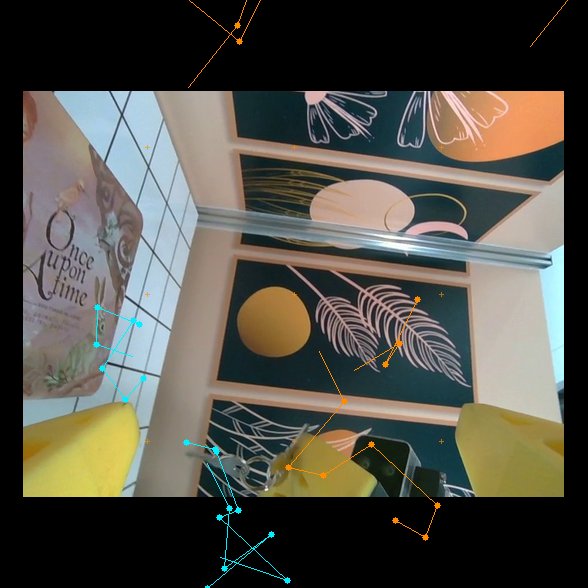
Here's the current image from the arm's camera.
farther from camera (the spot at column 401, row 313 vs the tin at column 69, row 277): the spot at column 401, row 313
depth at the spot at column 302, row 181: 729 millimetres
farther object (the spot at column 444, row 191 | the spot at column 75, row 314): the spot at column 444, row 191
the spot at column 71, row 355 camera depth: 249 millimetres
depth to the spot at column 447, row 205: 752 millimetres
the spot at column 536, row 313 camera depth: 865 millimetres
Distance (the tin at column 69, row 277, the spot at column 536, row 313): 1019 millimetres
